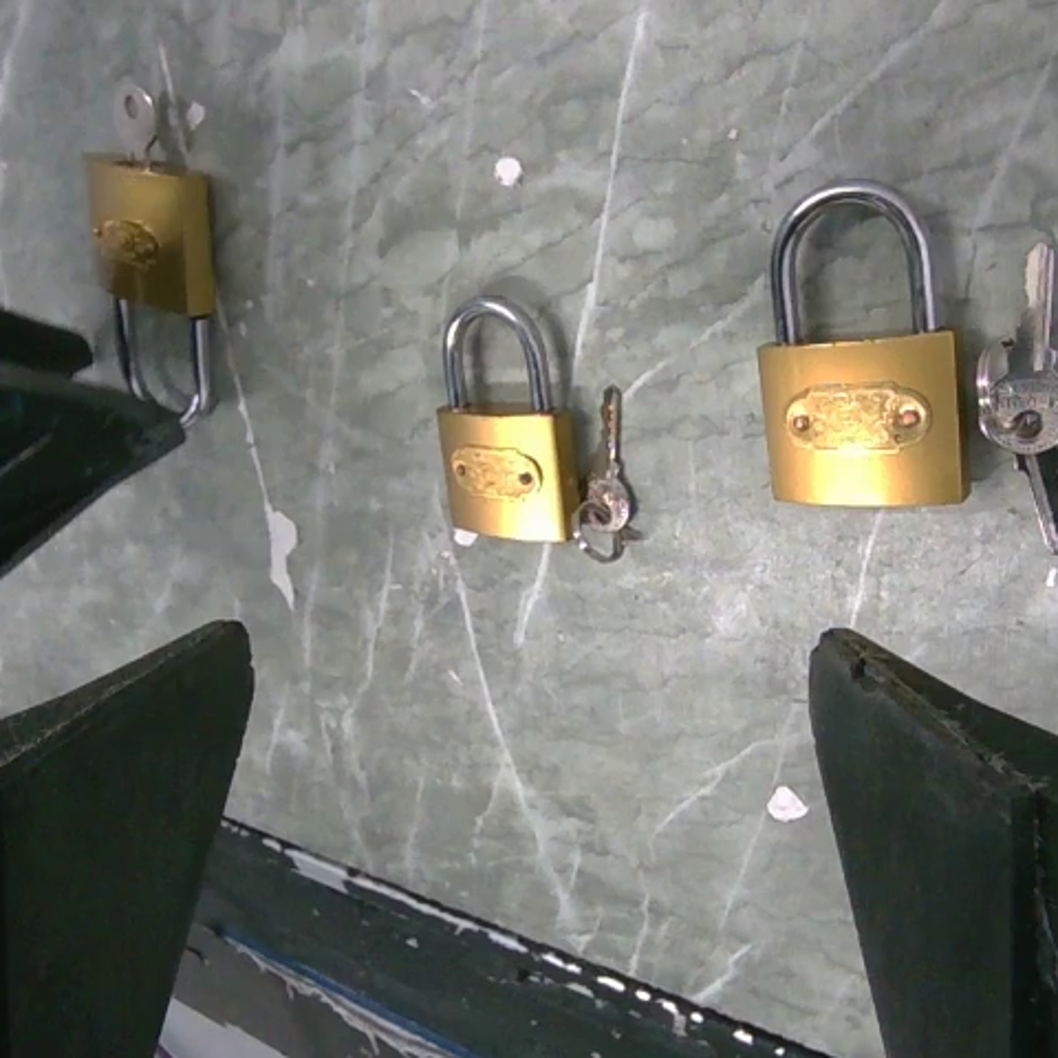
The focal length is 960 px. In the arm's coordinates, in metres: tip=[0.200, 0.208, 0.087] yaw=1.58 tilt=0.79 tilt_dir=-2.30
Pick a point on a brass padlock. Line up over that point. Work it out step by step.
Brass padlock: pixel (865, 435)
Spot straight below the gripper: (755, 508)
Offset right in the image: about 0.026 m
Offset up in the image: about 0.024 m
Image right, in the arm's axes = (cos(yaw), sin(yaw)) = (cos(1.58), sin(1.58)) = (-0.009, 1.000)
Image up, in the arm's axes = (-sin(yaw), cos(yaw)) = (-1.000, -0.009)
Move = offset right * image right + offset up * image up = 0.026 * (-0.009, 1.000) + 0.024 * (-1.000, -0.009) = (-0.024, 0.026) m
Goal = tip + move = (0.200, 0.208) + (-0.024, 0.026) = (0.176, 0.234) m
Length of the move = sqrt((-0.024)^2 + 0.026^2) = 0.035 m
Lined up before the move (within 0.02 m)? 0.035 >= 0.02, so no
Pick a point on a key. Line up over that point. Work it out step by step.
Key: pixel (1041, 463)
Spot straight below the gripper: (755, 508)
Offset right in the image: about 0.055 m
Offset up in the image: about 0.020 m
Image right, in the arm's axes = (cos(yaw), sin(yaw)) = (cos(1.58), sin(1.58)) = (-0.009, 1.000)
Image up, in the arm's axes = (-sin(yaw), cos(yaw)) = (-1.000, -0.009)
Move = offset right * image right + offset up * image up = 0.055 * (-0.009, 1.000) + 0.020 * (-1.000, -0.009) = (-0.020, 0.055) m
Goal = tip + move = (0.200, 0.208) + (-0.020, 0.055) = (0.180, 0.263) m
Length of the move = sqrt((-0.020)^2 + 0.055^2) = 0.059 m
Lined up before the move (within 0.02 m)? 0.059 >= 0.02, so no
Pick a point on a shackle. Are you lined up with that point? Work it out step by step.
Shackle: pixel (851, 192)
Spot straight below the gripper: (755, 508)
Offset right in the image: about 0.018 m
Offset up in the image: about 0.065 m
Image right, in the arm's axes = (cos(yaw), sin(yaw)) = (cos(1.58), sin(1.58)) = (-0.009, 1.000)
Image up, in the arm's axes = (-sin(yaw), cos(yaw)) = (-1.000, -0.009)
Move = offset right * image right + offset up * image up = 0.018 * (-0.009, 1.000) + 0.065 * (-1.000, -0.009) = (-0.065, 0.017) m
Goal = tip + move = (0.200, 0.208) + (-0.065, 0.017) = (0.135, 0.225) m
Length of the move = sqrt((-0.065)^2 + 0.017^2) = 0.067 m
Lined up (within 0.02 m)? 0.067 >= 0.02, so no
